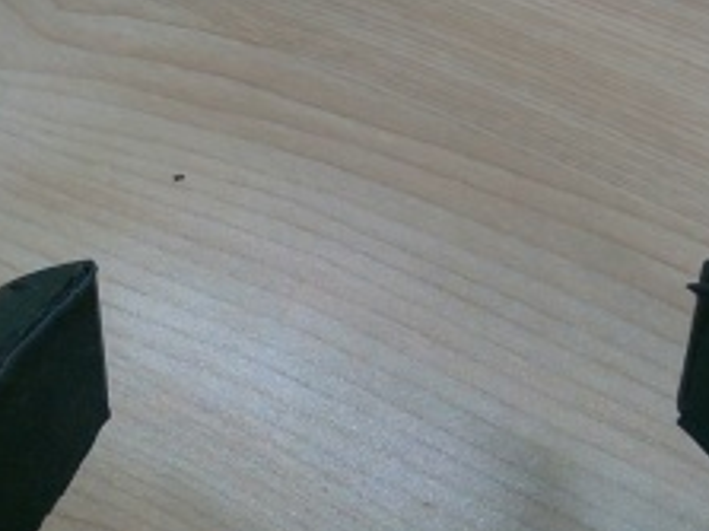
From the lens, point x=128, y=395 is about 5.4 inches away.
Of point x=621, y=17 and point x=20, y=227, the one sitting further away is point x=621, y=17.
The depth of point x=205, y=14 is 7.3 inches.
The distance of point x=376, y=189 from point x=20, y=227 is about 3.2 inches.
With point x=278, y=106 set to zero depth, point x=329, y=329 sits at -1.1 inches.
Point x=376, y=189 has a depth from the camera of 6.3 inches.
